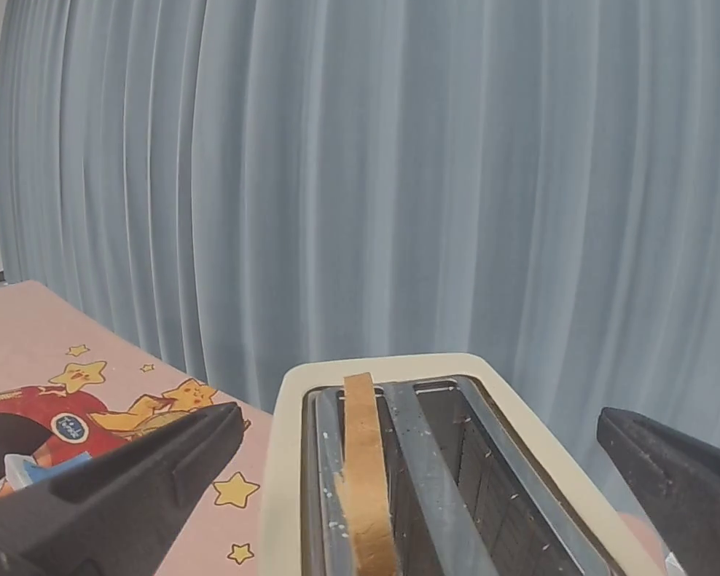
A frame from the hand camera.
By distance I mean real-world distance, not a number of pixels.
| Distance (the spot at pixel [250, 229], the spot at pixel [584, 416]) | 95 centimeters. |
| further back: the spot at pixel [250, 229] or the spot at pixel [584, 416] | The spot at pixel [250, 229]. |
| more distant: the spot at pixel [219, 249] or the spot at pixel [611, 84] | The spot at pixel [219, 249]. |
